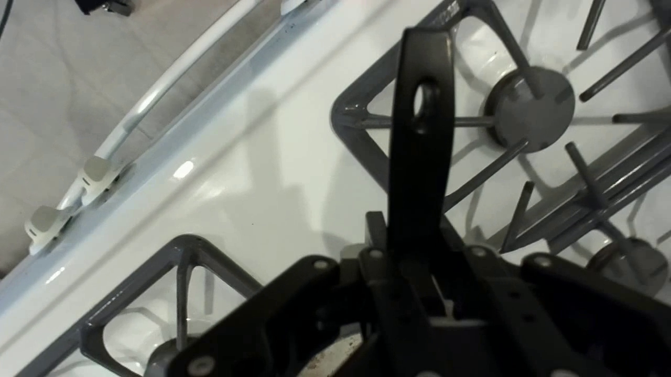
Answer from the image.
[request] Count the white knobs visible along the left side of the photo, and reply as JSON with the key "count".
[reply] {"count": 2}
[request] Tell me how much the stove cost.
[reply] Can't tell from the photo.
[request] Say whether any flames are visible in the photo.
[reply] No, there are no flames visible.
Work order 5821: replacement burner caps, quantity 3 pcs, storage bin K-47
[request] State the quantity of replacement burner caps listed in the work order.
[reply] The work order lists 3 pcs of replacement burner caps.
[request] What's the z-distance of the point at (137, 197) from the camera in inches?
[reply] 11.8 inches.
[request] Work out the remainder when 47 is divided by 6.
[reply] The remainder is 5.
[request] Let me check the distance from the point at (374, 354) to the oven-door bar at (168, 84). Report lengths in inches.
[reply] 16.1 inches.
